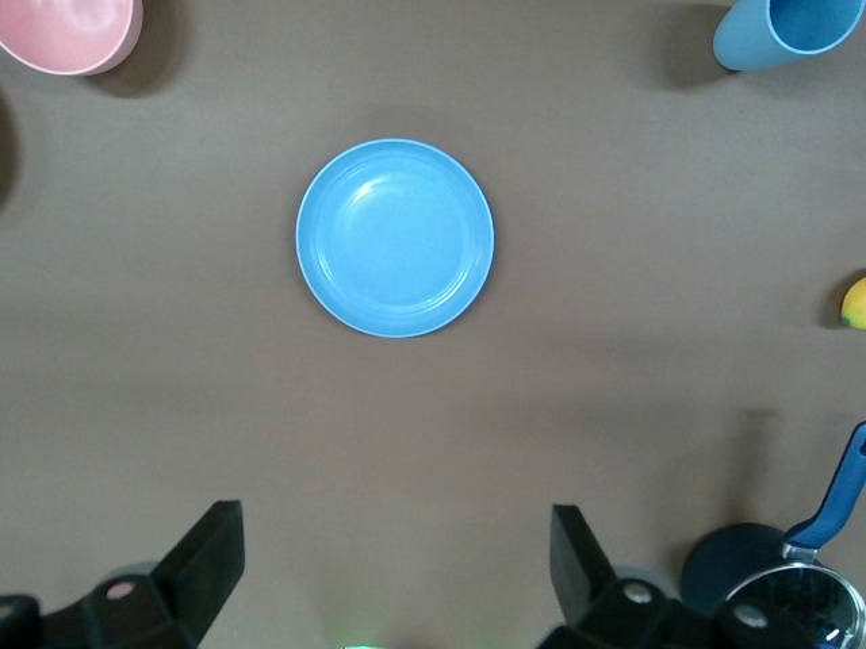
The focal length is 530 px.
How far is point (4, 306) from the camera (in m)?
0.56
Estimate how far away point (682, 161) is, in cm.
53.4
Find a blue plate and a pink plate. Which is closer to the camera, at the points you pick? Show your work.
Blue plate: at (395, 222), depth ~ 53.8 cm
Pink plate: at (58, 37), depth ~ 48.8 cm
Comparison: 48.8 < 53.8
Closer to the camera: pink plate
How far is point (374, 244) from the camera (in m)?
0.54
